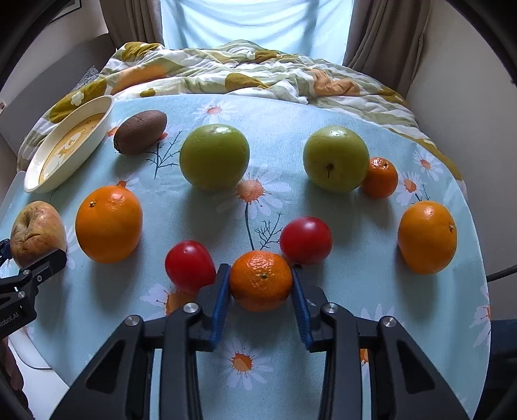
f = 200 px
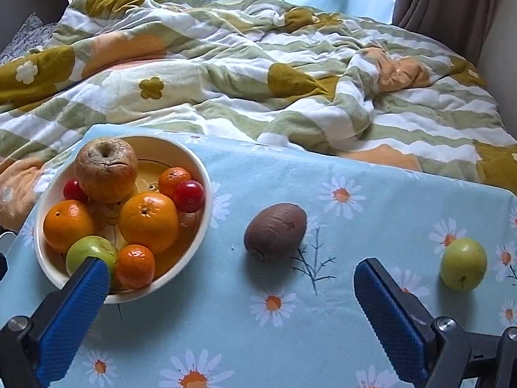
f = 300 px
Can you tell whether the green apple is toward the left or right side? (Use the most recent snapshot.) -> right
